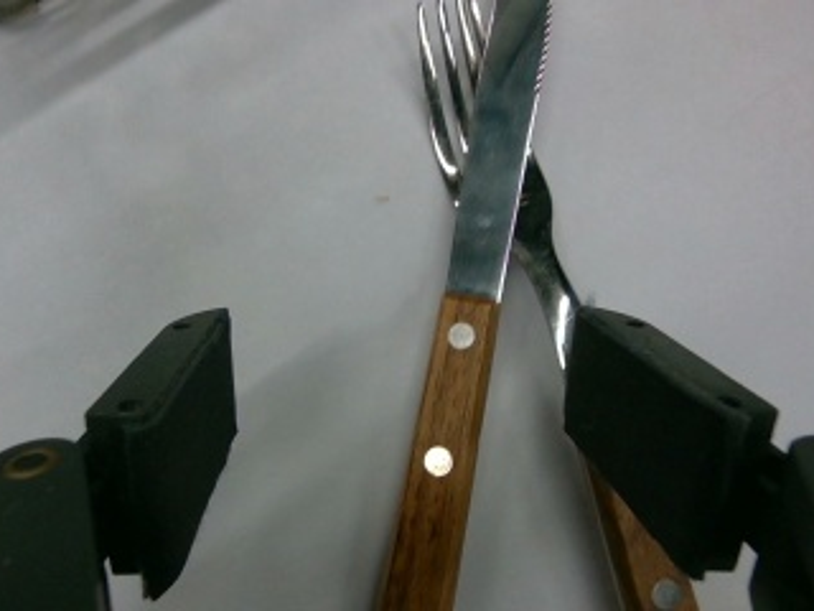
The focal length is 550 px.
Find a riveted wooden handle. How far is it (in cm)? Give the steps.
Pixel: (431, 525)
Edge pixels: (413, 451), (473, 463)
Size in the image = √((473 - 413)² + (463 - 451)²) = 61 px
True size ≈ 1.3 cm
Depth = focal length · true size / size in the image = 550 · 1.3 / 61 = 11.7 cm
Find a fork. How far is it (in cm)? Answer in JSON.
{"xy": [652, 584], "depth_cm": 9.4}
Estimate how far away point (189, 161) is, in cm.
13.9
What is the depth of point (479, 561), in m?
0.124
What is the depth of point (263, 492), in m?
0.125
